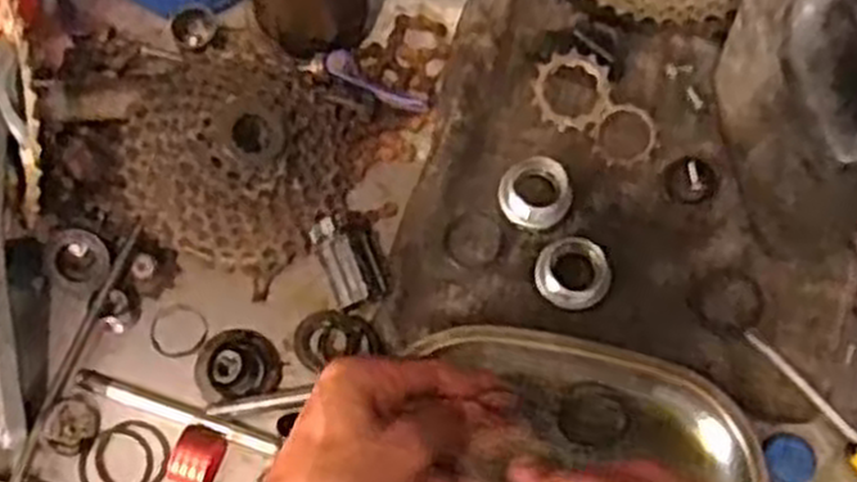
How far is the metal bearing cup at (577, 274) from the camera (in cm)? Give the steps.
Endpoints: (532, 274), (612, 274)
True size ~ 4.7 cm
Size in the image = 612 - 532 = 80 px
Focal length ~ 980 px
Depth = focal length * true size / size in the image = 980 * 4.7 / 80 = 57.6 cm
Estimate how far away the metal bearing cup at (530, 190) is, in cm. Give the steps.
Endpoints: (535, 156), (535, 234)
True size ~ 4.7 cm
Size in the image = 234 - 156 = 78 px
Depth = focal length * true size / size in the image = 980 * 4.7 / 78 = 59.1 cm
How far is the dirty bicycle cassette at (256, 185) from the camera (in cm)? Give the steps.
Endpoints: (141, 87), (343, 204)
True size ~ 13.6 cm
Size in the image = sqrt((343 - 141)**2 + (204 - 87)**2) = 233 px
Depth = focal length * true size / size in the image = 980 * 13.6 / 233 = 57.2 cm
